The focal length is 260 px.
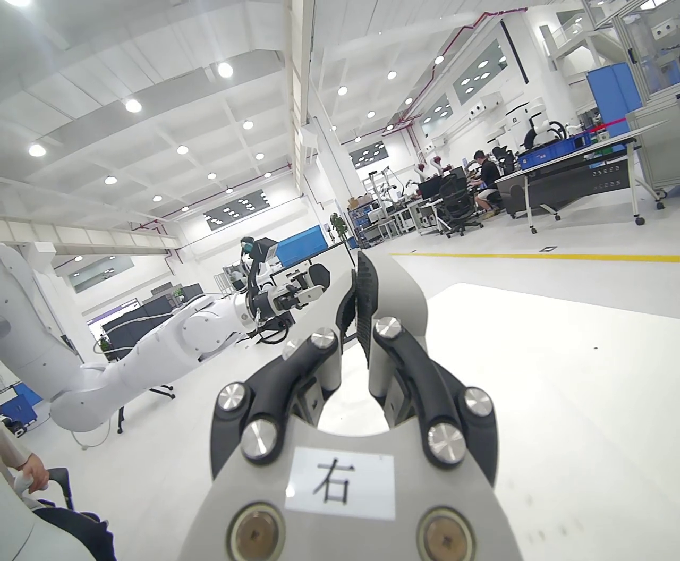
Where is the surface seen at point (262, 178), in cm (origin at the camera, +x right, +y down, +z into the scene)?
(-208.0, -221.4, 636.8)

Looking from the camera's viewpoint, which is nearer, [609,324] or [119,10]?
[609,324]

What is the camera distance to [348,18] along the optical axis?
3.03 metres

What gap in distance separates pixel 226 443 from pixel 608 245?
2774mm

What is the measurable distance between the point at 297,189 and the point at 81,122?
4303 mm

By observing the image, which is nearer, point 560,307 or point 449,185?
point 560,307

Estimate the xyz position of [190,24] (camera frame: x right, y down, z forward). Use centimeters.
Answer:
(-154.2, -238.4, 230.6)

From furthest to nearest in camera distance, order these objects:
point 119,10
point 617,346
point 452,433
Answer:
1. point 119,10
2. point 617,346
3. point 452,433

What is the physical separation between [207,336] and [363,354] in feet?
1.14

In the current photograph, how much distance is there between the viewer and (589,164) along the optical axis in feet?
7.20

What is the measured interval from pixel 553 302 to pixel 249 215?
670.8cm

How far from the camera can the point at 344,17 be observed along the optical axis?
9.822 feet

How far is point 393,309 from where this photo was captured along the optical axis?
0.10 metres

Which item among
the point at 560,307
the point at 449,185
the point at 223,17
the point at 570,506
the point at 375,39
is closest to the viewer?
the point at 570,506

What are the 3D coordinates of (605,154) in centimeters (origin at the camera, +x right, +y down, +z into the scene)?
(223.4, -95.3, 205.0)

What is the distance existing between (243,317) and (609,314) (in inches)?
23.31

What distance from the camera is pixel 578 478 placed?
201 mm

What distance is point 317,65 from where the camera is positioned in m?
3.65

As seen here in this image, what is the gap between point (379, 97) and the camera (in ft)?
17.41

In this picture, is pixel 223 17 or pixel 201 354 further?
pixel 223 17

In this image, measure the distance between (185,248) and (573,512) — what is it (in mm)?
7319

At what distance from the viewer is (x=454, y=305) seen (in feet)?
2.02

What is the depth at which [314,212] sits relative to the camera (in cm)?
657.0
